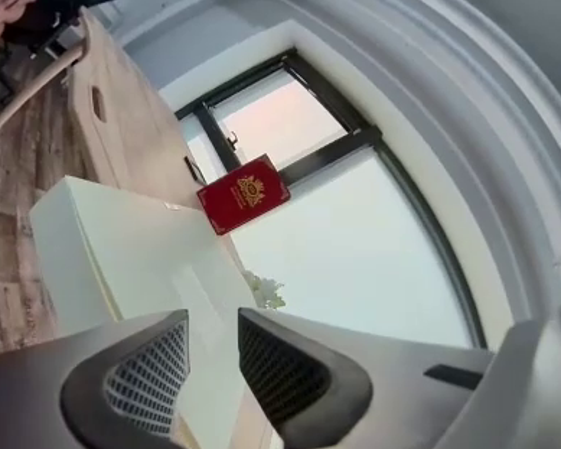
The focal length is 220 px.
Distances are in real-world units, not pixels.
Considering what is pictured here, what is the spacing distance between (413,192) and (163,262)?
4.763 feet

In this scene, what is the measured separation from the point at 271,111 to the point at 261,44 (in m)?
0.510

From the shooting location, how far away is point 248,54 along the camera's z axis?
4.269ft

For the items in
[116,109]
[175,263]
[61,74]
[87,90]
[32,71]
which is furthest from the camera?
[61,74]

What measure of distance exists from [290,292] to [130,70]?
4.439 feet

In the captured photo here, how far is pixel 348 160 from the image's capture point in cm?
137.2

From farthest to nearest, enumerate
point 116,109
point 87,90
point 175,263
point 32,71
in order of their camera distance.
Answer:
point 32,71 → point 116,109 → point 87,90 → point 175,263

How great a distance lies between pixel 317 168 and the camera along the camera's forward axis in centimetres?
127.6

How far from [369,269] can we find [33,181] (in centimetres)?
186.8

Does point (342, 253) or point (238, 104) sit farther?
point (238, 104)

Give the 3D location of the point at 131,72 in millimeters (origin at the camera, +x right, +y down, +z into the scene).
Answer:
(-533, -589, 584)

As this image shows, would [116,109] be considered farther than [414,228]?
No

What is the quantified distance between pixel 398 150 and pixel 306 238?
76.7cm

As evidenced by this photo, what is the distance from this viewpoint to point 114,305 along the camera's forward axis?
0.351 ft

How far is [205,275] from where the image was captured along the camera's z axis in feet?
0.837

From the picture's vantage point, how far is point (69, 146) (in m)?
0.940

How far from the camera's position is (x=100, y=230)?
11.3 centimetres

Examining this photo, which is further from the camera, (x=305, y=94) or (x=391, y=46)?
(x=305, y=94)

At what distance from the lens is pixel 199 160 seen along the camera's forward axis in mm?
1403

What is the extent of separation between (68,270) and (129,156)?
30.3 cm

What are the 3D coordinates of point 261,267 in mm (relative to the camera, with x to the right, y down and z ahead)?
(-105, 257, 1293)

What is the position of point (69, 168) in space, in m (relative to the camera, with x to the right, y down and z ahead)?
(-1.261, -0.334, 0.897)

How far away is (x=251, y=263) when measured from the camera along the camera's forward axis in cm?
129.9
